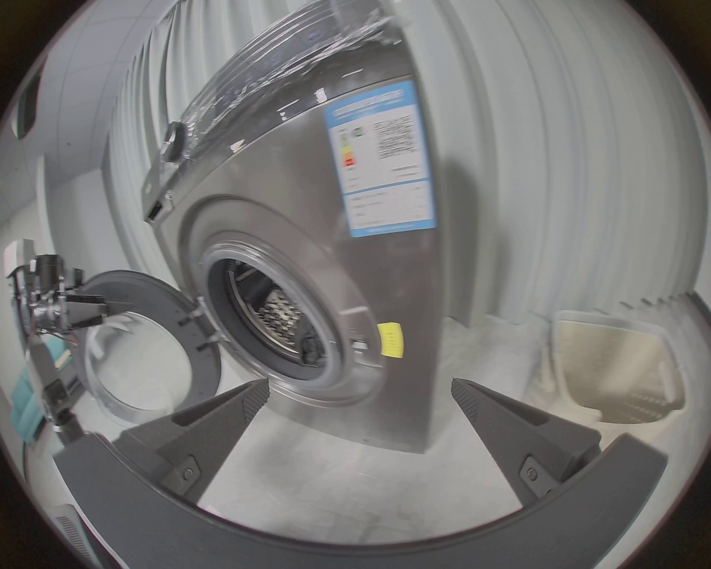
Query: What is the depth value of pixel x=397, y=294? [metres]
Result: Approximately 0.179 metres.
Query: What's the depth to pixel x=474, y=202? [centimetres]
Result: Estimated at 54.3 centimetres.
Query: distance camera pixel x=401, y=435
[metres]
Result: The depth is 0.354 metres.
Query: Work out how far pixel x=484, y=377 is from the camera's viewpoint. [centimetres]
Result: It's roughly 56.8 centimetres from the lens.
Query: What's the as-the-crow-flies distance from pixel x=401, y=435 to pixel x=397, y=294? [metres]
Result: Approximately 0.376 metres.
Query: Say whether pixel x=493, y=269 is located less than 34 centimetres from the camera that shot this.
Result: No
